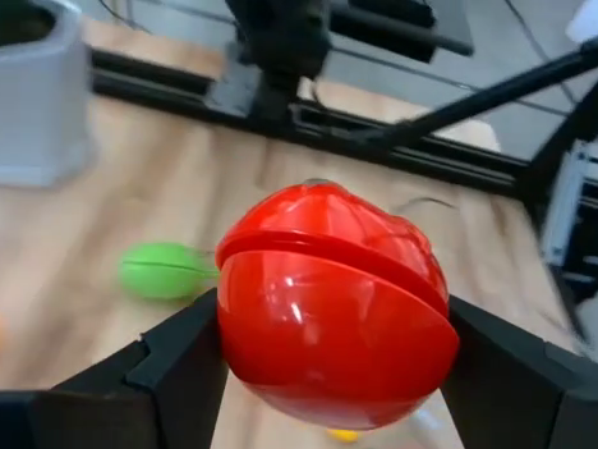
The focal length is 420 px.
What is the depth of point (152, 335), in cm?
7.7
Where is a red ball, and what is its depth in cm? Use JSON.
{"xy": [341, 343], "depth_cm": 7.4}
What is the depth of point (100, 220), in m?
0.396
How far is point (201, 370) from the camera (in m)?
0.078
